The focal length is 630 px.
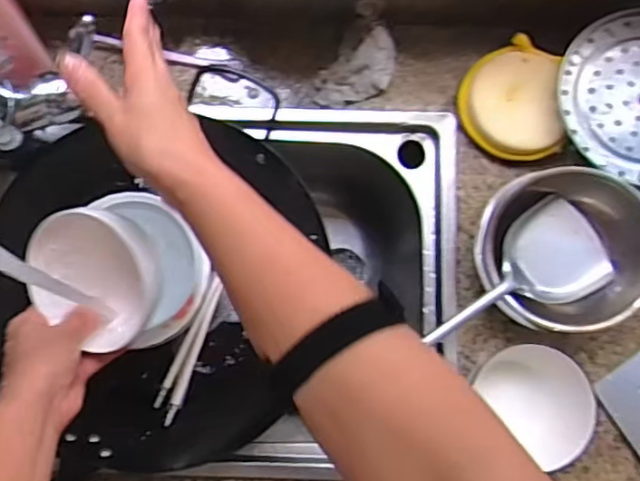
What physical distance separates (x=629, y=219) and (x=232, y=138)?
0.38 m

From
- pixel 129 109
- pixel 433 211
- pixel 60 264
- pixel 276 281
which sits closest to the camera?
pixel 276 281

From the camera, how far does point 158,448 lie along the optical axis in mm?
601

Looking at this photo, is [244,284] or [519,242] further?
[519,242]

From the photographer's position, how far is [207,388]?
61.4 cm

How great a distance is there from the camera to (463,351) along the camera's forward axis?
0.64 m

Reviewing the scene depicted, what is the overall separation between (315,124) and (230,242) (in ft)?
0.96

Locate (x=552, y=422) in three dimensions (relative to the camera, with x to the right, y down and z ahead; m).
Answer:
(0.210, 0.167, 0.603)

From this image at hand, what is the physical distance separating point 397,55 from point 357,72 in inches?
1.98

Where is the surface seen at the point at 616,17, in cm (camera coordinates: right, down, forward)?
(28.0, -21.2, 64.1)

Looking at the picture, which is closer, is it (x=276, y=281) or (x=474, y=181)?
(x=276, y=281)

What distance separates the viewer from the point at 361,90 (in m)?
0.65

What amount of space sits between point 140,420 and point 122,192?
0.746 ft

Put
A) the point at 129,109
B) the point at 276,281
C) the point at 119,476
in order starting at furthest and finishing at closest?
the point at 119,476 > the point at 129,109 > the point at 276,281

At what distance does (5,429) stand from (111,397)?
214 millimetres

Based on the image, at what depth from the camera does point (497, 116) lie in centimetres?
64.3

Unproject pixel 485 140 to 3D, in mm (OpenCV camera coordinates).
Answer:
(160, -98, 646)

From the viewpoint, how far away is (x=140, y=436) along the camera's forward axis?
0.60 m

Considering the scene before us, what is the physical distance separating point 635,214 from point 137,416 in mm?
510

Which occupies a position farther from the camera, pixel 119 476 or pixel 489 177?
pixel 489 177

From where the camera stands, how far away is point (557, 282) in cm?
63.5

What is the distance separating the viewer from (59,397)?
0.44 m

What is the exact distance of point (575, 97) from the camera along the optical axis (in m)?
0.64
